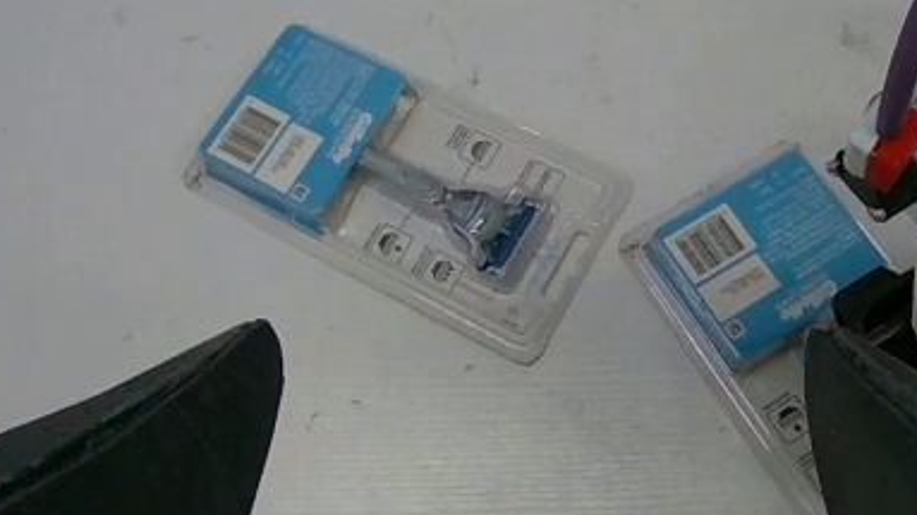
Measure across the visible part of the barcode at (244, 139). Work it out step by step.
Real span ≈ 2.9 cm
Endpoints: (231, 159), (266, 108)
Span in the image = √((266 - 231)² + (159 - 108)²) = 62 px
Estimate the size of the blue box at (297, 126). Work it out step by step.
Real span ≈ 8.5 cm
Endpoints: (254, 198), (346, 47)
Span in the image = √((346 - 254)² + (198 - 47)²) = 177 px
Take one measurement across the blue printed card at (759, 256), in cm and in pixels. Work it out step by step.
Real span ≈ 8.3 cm
Endpoints: (689, 309), (837, 199)
Span in the image = √((837 - 689)² + (309 - 199)²) = 184 px
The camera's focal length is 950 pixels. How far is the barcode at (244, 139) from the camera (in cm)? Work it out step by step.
Depth = focal length · real span / span in the image = 950 · 2.9 / 62 = 44.4 cm
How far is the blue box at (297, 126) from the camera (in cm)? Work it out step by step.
Depth = focal length · real span / span in the image = 950 · 8.5 / 177 = 45.6 cm
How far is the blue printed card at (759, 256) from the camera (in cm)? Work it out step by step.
Depth = focal length · real span / span in the image = 950 · 8.3 / 184 = 42.9 cm
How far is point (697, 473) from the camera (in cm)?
40.0
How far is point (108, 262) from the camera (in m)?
0.439
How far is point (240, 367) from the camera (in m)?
0.131
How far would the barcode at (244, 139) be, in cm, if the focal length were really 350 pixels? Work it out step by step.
Depth = focal length · real span / span in the image = 350 · 2.9 / 62 = 16.4 cm
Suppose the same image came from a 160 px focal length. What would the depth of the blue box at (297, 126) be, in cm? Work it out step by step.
Depth = focal length · real span / span in the image = 160 · 8.5 / 177 = 7.7 cm
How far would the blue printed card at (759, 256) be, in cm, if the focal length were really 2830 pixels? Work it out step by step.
Depth = focal length · real span / span in the image = 2830 · 8.3 / 184 = 127.7 cm
